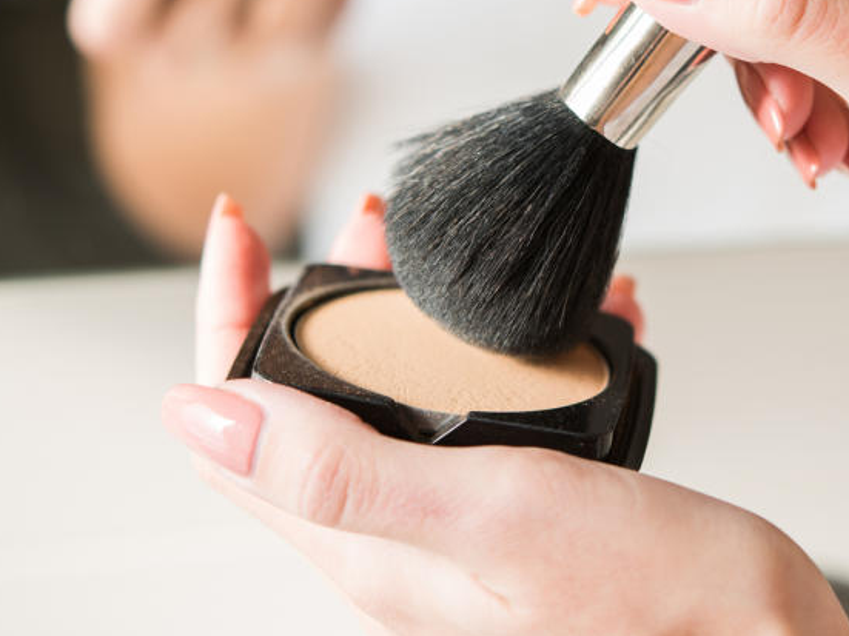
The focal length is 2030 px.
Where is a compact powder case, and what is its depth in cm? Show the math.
Position in the image: (450, 371)
Opposite edges: (251, 330), (649, 418)
Size in the image = √((649 − 251)² + (418 − 330)²) = 408 px
True size ≈ 7.1 cm
Depth = focal length × true size / size in the image = 2030 × 7.1 / 408 = 35.3 cm
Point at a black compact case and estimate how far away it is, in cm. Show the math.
Position in the image: (538, 427)
Opposite edges: (247, 339), (649, 422)
Size in the image = √((649 − 247)² + (422 − 339)²) = 410 px
True size ≈ 6.9 cm
Depth = focal length × true size / size in the image = 2030 × 6.9 / 410 = 34.2 cm
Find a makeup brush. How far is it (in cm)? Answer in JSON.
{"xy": [577, 143], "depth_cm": 35.3}
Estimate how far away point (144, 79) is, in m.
0.418
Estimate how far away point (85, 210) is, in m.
0.422
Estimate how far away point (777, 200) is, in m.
0.484
